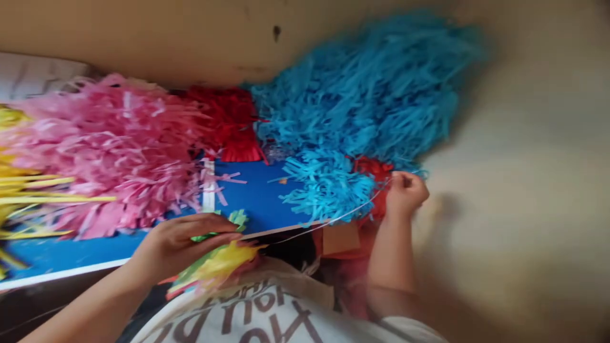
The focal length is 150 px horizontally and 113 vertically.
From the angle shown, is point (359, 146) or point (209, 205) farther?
point (359, 146)

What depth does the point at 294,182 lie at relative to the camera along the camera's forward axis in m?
0.423

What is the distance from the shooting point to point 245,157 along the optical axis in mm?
416

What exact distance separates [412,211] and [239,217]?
1.190ft

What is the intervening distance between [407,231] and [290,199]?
0.899ft

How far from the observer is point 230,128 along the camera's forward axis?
15.40 inches

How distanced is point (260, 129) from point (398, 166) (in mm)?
446

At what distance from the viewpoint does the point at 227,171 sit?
39.1 centimetres

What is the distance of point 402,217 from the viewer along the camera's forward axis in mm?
308

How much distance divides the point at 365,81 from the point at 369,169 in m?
0.310

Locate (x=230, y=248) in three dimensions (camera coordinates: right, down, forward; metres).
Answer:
(-0.153, 0.200, 0.293)

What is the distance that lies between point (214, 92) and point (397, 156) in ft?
2.000

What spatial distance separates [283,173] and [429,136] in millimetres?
413

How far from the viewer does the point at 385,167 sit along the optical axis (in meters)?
0.482

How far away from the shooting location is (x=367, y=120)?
37.2 cm

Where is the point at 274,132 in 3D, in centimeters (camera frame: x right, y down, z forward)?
(-9.8, -14.8, 43.0)

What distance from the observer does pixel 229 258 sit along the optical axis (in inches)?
11.02

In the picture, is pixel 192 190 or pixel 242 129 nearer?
pixel 192 190

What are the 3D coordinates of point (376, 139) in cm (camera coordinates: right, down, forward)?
(19.2, -11.8, 42.5)

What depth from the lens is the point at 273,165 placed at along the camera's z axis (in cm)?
42.9
